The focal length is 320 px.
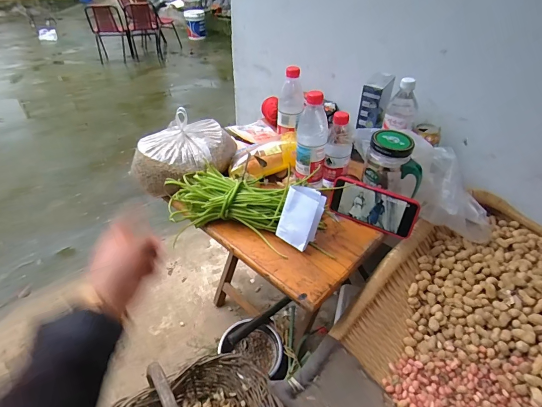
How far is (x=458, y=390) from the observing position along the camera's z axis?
530mm

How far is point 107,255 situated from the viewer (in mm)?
340

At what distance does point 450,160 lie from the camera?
0.67 m

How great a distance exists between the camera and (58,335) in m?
0.29

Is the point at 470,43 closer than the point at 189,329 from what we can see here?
Yes

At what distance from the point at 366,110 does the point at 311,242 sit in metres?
0.36

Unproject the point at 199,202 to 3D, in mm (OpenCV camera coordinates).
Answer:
(-142, -1, 640)

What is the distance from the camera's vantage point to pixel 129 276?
0.35m

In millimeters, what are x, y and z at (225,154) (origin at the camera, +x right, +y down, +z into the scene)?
(-106, -113, 753)

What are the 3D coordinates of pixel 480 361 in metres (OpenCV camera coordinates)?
(0.351, 0.264, 0.541)

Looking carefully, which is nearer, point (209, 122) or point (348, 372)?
point (348, 372)

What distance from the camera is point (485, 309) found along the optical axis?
0.58 m

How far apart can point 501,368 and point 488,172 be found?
1.710ft

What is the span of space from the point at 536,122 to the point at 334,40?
22.48 inches

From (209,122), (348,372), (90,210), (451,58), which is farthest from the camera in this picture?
(90,210)

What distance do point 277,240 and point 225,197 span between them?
0.13m

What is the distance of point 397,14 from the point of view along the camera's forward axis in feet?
2.49

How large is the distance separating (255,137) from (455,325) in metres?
0.66

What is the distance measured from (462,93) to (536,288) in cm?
41.4

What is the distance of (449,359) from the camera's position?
0.55 m

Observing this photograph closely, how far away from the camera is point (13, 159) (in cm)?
212.9

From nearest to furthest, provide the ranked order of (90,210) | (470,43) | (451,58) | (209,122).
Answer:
(470,43), (451,58), (209,122), (90,210)

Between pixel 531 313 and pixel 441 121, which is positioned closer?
pixel 531 313
